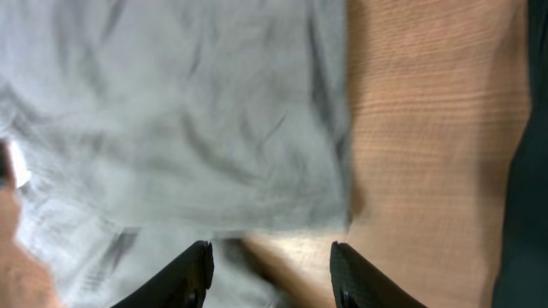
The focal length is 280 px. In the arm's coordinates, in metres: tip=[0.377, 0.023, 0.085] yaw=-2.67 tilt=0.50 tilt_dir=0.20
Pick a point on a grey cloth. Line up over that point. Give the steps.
Grey cloth: pixel (174, 108)
Spot straight below the gripper: (341, 169)
Offset right in the picture: about -0.146 m
Offset up in the picture: about 0.028 m
Picture right, in the arm's axes = (cos(yaw), sin(yaw)) = (cos(-2.67), sin(-2.67)) = (-0.891, -0.454)
Picture up, in the arm's axes = (-sin(yaw), cos(yaw)) = (0.454, -0.891)
Move = offset right * picture right + offset up * picture up = -0.146 * (-0.891, -0.454) + 0.028 * (0.454, -0.891) = (0.143, 0.041) m
New position = tip + move = (0.377, 0.023) + (0.143, 0.041) = (0.520, 0.064) m
Length of the move = sqrt(0.143^2 + 0.041^2) = 0.149 m
Already lined up (within 0.02 m)? 0.149 >= 0.02, so no
